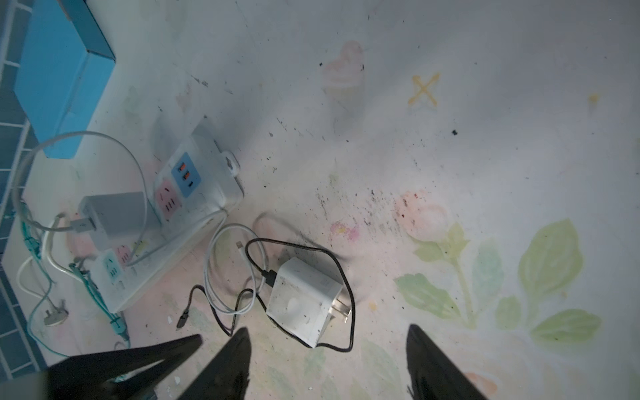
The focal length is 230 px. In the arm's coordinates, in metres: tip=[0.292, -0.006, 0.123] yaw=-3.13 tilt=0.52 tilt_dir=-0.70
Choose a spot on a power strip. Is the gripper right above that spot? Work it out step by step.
Power strip: at (194, 193)
Going straight down, the gripper lands at: (376, 252)
Error right in the image: about -0.183 m
Error up in the image: about 0.043 m
Image right, in the arm's axes = (cos(yaw), sin(yaw)) = (cos(-3.13), sin(-3.13)) = (-1.000, -0.012)
Image up, in the arm's axes = (-sin(yaw), cos(yaw)) = (0.012, -1.000)
Move = error right * image right + error up * image up = -0.183 * (-1.000, -0.012) + 0.043 * (0.012, -1.000) = (0.184, -0.041) m
Target = tip + move = (0.292, -0.006) + (0.184, -0.041) = (0.476, -0.047) m
Length of the move = sqrt(0.184^2 + (-0.041)^2) = 0.189 m
Lined up (within 0.02 m)? 0.189 >= 0.02, so no
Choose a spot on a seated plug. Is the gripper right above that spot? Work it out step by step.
Seated plug: at (115, 216)
Going straight down, the gripper lands at: (376, 252)
Error right in the image: about -0.253 m
Error up in the image: about 0.021 m
Image right, in the arm's axes = (cos(yaw), sin(yaw)) = (cos(-3.13), sin(-3.13)) = (-1.000, -0.012)
Image up, in the arm's axes = (-sin(yaw), cos(yaw)) = (0.012, -1.000)
Move = error right * image right + error up * image up = -0.253 * (-1.000, -0.012) + 0.021 * (0.012, -1.000) = (0.253, -0.018) m
Target = tip + move = (0.292, -0.006) + (0.253, -0.018) = (0.545, -0.024) m
Length of the move = sqrt(0.253^2 + (-0.018)^2) = 0.254 m
Lined up (within 0.02 m)? 0.254 >= 0.02, so no
